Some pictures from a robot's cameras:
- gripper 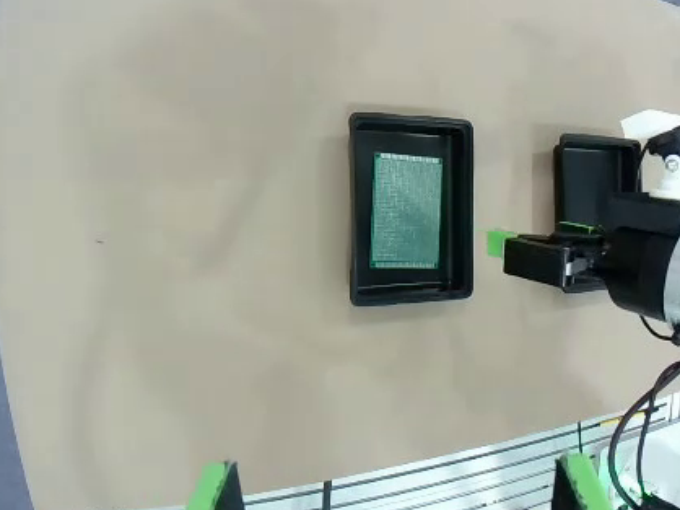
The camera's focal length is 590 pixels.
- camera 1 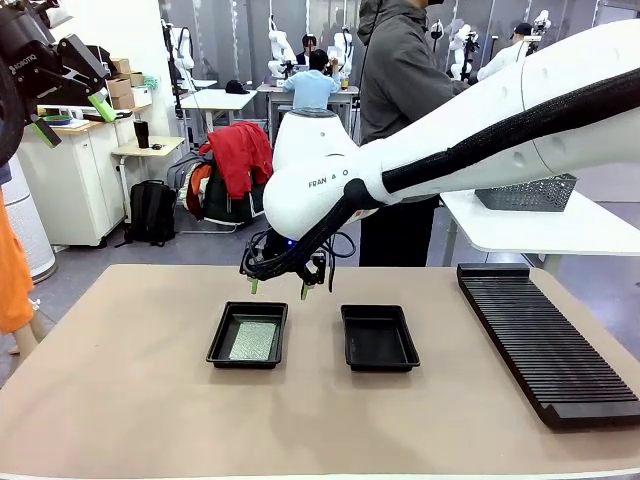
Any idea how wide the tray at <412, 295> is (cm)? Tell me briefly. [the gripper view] roughly 13 cm
